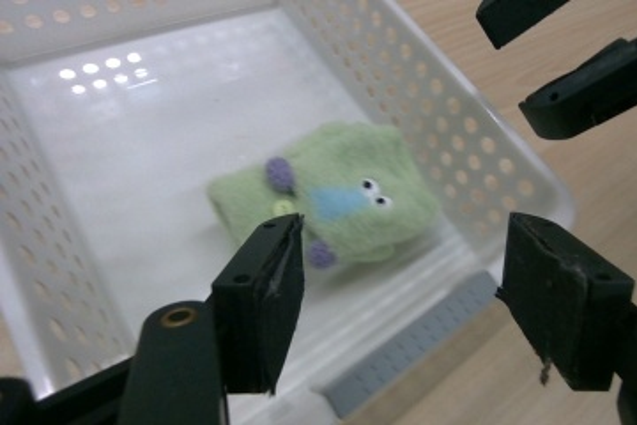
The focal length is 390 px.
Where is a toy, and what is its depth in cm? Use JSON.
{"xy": [342, 179], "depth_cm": 20.4}
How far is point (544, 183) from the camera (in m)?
0.190
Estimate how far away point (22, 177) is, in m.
0.171
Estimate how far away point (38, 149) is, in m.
0.217
